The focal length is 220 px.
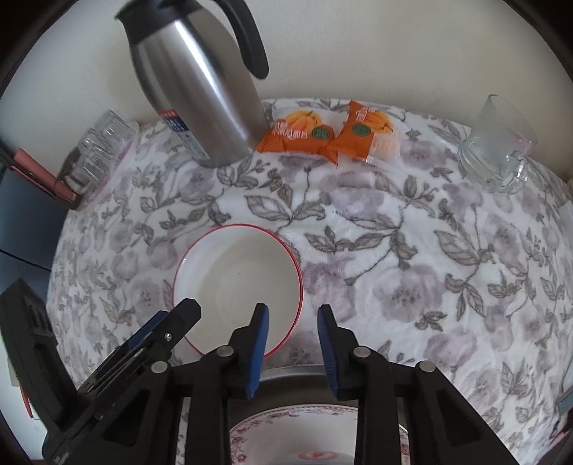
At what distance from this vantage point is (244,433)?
0.14 meters

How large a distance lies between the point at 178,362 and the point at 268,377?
5.58 inches

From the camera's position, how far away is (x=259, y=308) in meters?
0.11

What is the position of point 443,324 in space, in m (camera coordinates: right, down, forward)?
(0.155, 0.073, 0.175)

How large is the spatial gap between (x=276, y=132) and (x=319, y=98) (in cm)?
14.3

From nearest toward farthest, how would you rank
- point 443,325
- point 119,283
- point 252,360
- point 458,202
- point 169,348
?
1. point 252,360
2. point 169,348
3. point 443,325
4. point 458,202
5. point 119,283

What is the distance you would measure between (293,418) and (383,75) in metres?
0.45

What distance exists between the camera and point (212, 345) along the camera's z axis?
0.571 ft

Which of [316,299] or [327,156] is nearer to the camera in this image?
[316,299]

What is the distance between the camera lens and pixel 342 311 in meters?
0.20

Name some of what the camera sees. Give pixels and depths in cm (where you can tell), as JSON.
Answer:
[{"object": "steel thermos jug", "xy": [201, 82], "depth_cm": 16.3}, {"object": "grey metal tray", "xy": [294, 372], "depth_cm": 13.9}, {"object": "glass mug", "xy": [497, 142]}, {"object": "pink-flowered plate", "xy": [250, 434], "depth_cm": 14.1}]

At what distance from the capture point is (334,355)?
80mm

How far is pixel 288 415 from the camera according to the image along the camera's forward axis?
14.3cm

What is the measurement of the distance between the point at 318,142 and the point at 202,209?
163 mm

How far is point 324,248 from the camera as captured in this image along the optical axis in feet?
0.72

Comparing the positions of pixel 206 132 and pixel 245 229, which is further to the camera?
pixel 206 132

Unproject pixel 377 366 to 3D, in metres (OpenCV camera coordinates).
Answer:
(0.032, 0.042, 0.068)

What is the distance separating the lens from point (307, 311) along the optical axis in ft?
0.68
